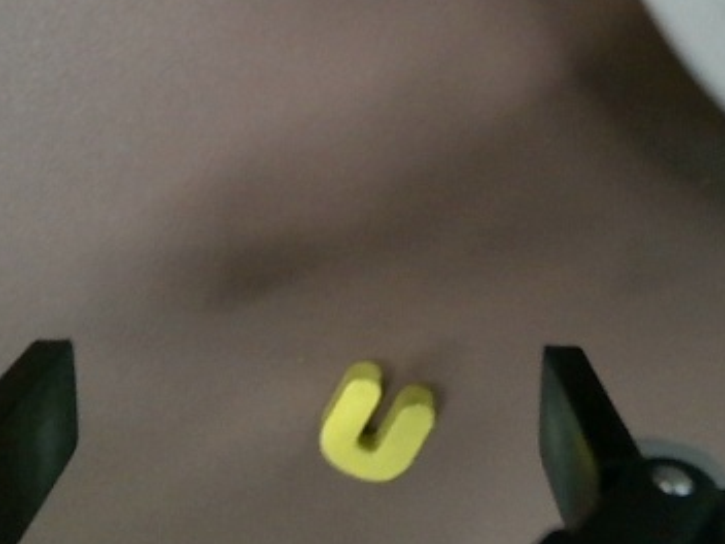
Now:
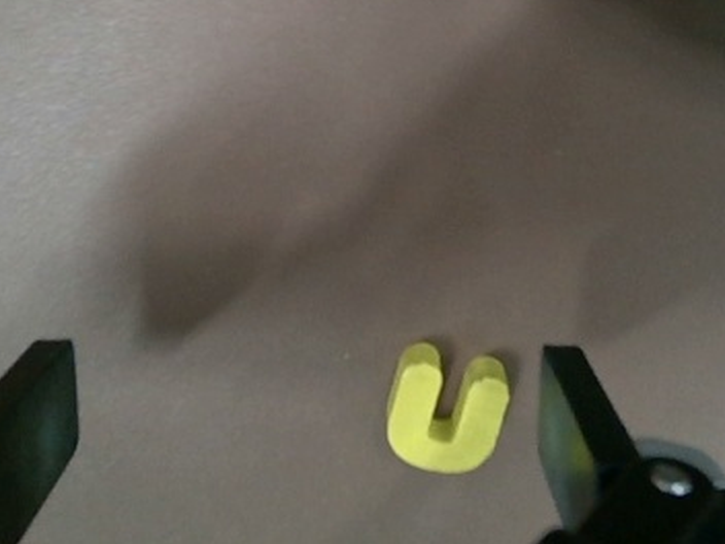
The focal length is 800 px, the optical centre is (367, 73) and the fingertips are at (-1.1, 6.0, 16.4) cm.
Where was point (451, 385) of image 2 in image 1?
[383, 405]
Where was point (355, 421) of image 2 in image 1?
[295, 424]
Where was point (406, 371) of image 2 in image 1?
[350, 385]
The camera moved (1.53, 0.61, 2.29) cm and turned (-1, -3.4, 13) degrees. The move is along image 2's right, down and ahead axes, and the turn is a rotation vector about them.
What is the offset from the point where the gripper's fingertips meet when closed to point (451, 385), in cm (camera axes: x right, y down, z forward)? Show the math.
Same point in image 1: (383, 405)
Lens distortion: small
Without the rotation = (383, 405) rotated by (1, 3.4, -13) degrees = (503, 373)
Parallax in x = 503 − 451 = 52 px
Pixels from centre = 503 − 367 = 136 px
Depth = (focal length × move right − pixels from centre × move ahead) / parallax = (800 × 1.53 − 136 × 2.29) / 52 = (1224 − 311.44) / 52 = 912.56 / 52 = 17.5 cm
Right of the camera = (x − centre x) × depth / focal length = (451 − 367) × 17.5 / 800 = 1.8 cm
Down from the camera = (y − centre y) × depth / focal length = (385 − 73) × 17.5 / 800 = 6.8 cm
From the fingertips = (right, down, depth) − fingertips = (1.8, 6.8, 17.5) − (-1.1, 6.0, 16.4) = (2.9, 0.8, 1.1) cm
Between the fingers? maybe
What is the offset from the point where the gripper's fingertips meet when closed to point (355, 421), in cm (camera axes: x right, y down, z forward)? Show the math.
Same point in image 1: (295, 424)
Lens distortion: small
Without the rotation = (295, 424) rotated by (1, 3.4, -13) degrees = (421, 409)
Parallax in x = 421 − 355 = 66 px
Pixels from centre = 421 − 367 = 54 px
Depth = (focal length × move right − pixels from centre × move ahead) / parallax = (800 × 1.53 − 54 × 2.29) / 66 = (1224 − 123.66) / 66 = 1100.34 / 66 = 16.7 cm
Right of the camera = (x − centre x) × depth / focal length = (355 − 367) × 16.7 / 800 = -0.3 cm
Down from the camera = (y − centre y) × depth / focal length = (421 − 73) × 16.7 / 800 = 7.3 cm
From the fingertips = (right, down, depth) − fingertips = (-0.3, 7.3, 16.7) − (-1.1, 6.0, 16.4) = (0.8, 1.3, 0.3) cm
Between the fingers? maybe
